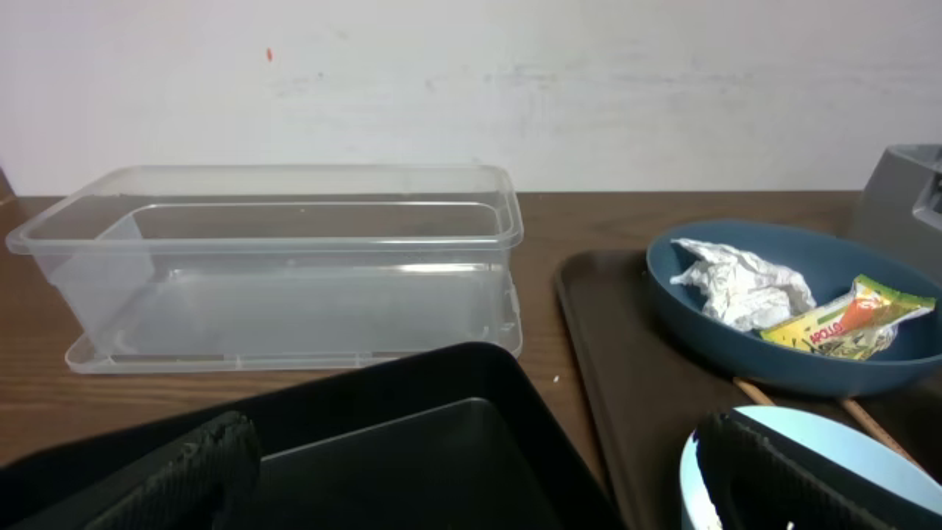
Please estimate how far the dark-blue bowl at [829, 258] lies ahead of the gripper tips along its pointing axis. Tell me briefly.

29.0 centimetres ahead.

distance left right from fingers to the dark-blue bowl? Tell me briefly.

Best guess: 29.8 centimetres to the right.

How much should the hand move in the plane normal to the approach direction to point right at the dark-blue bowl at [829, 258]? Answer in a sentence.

Move the gripper 29.8 centimetres to the right and 9.7 centimetres down.

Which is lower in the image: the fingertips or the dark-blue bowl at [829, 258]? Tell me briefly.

In the image, the fingertips appear lower than the dark-blue bowl at [829, 258].

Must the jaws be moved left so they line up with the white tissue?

No.

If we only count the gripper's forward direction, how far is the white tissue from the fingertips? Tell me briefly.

About 24.7 centimetres along the axis.

